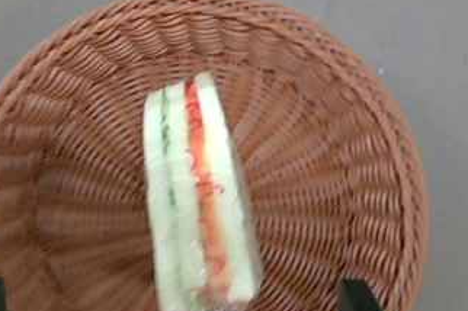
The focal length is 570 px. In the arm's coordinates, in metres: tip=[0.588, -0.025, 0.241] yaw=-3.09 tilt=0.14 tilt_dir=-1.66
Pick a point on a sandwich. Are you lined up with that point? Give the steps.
Sandwich: at (194, 195)
Going straight down, the gripper lands at: (188, 198)
Offset right in the picture ≈ 0.003 m
Offset up in the picture ≈ 0.002 m
Picture right, in the arm's axes = (cos(yaw), sin(yaw)) = (cos(-3.09), sin(-3.09)) = (-0.999, -0.052)
Picture up, in the arm's axes = (-sin(yaw), cos(yaw)) = (0.052, -0.999)
Move = offset right × picture right + offset up × picture up = 0.003 × (-0.999, -0.052) + 0.002 × (0.052, -0.999) = (-0.003, -0.002) m
Target = tip + move = (0.588, -0.025) + (-0.003, -0.002) = (0.585, -0.027) m
Distance to move = √((-0.003)² + (-0.002)²) = 0.004 m
Lined up (within 0.02 m)? 0.004 < 0.02, so yes
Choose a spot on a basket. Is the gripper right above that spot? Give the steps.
Basket: at (39, 173)
Going straight down, the gripper lands at: (188, 198)
Offset right in the picture ≈ -0.104 m
Offset up in the picture ≈ 0.002 m
Picture right, in the arm's axes = (cos(yaw), sin(yaw)) = (cos(-3.09), sin(-3.09)) = (-0.999, -0.052)
Picture up, in the arm's axes = (-sin(yaw), cos(yaw)) = (0.052, -0.999)
Move = offset right × picture right + offset up × picture up = -0.104 × (-0.999, -0.052) + 0.002 × (0.052, -0.999) = (0.104, 0.003) m
Target = tip + move = (0.588, -0.025) + (0.104, 0.003) = (0.692, -0.022) m
Distance to move = √(0.104² + 0.003²) = 0.104 m
Lined up (within 0.02 m)? 0.104 ≥ 0.02, so no
